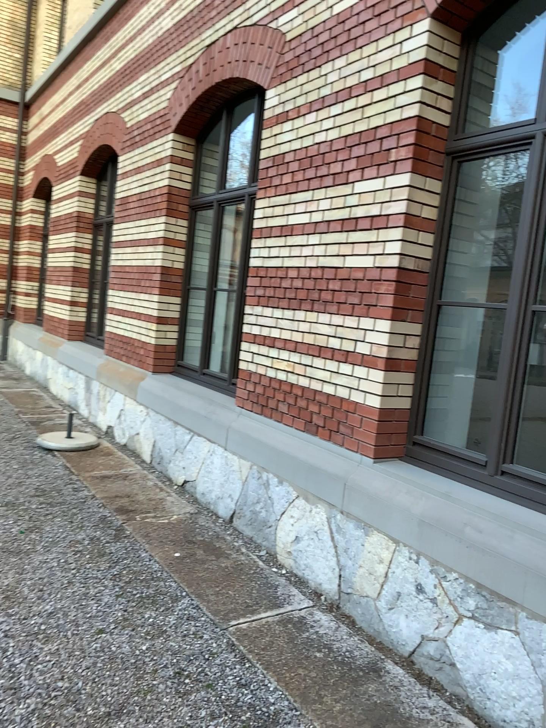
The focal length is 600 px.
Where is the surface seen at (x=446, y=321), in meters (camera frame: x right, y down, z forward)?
(1.02, -0.20, 3.52)

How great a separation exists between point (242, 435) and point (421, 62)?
2.58 m

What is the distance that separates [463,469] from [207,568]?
1608 millimetres

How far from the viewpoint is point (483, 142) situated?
307cm

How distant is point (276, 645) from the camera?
284 centimetres

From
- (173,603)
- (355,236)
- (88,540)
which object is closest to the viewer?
(173,603)

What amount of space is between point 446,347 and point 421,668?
1.71m

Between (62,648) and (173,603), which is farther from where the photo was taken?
(173,603)

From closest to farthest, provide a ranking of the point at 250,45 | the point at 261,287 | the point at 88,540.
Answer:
the point at 88,540 → the point at 261,287 → the point at 250,45

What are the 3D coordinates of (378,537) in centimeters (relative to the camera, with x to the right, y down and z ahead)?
(55, 94, 311)

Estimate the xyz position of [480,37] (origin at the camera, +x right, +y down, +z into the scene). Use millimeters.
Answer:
(1114, -1703, 3215)

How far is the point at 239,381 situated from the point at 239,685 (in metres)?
2.29

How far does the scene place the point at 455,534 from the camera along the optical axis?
271 centimetres

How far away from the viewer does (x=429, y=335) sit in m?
3.50

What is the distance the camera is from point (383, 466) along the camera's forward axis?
329 cm

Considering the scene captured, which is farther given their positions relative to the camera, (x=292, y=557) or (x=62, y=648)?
(x=292, y=557)

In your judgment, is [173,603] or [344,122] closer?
[173,603]

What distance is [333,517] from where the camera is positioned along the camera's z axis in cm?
341

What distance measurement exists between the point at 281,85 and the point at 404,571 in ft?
10.8

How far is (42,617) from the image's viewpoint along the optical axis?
9.58 ft

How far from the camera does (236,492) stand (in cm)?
433

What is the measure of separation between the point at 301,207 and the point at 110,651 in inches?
109

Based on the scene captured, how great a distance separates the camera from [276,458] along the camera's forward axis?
12.9ft
